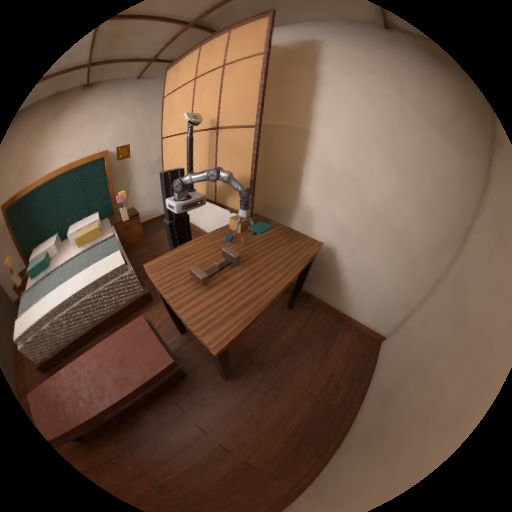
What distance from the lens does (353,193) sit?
110.2 cm

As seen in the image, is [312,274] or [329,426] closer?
[329,426]

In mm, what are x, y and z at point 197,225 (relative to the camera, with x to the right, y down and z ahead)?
(-1033, -539, 2817)

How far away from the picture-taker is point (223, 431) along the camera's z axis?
0.738m

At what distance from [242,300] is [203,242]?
54.7 cm

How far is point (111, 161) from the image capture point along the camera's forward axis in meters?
1.747

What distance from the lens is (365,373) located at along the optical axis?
1.120 m

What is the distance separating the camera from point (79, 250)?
1318 mm

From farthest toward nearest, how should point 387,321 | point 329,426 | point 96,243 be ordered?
1. point 96,243
2. point 387,321
3. point 329,426

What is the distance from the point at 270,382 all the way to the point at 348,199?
1621 millimetres

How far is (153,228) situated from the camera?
2.827 metres

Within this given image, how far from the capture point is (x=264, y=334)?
4.888 ft

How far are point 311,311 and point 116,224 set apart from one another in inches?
117.60

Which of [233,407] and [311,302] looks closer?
[233,407]

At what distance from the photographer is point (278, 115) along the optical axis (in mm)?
1134

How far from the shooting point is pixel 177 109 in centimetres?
115.4

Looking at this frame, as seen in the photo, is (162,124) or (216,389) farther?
(162,124)

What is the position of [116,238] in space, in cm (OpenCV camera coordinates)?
(-169.0, -21.2, 153.9)

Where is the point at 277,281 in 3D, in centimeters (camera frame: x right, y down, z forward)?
(11.6, 13.7, 89.4)

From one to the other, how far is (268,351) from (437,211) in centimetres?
182.3

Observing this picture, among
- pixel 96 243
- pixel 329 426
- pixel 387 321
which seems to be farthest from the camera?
pixel 96 243

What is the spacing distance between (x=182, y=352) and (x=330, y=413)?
1403mm

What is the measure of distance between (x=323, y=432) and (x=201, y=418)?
968 millimetres
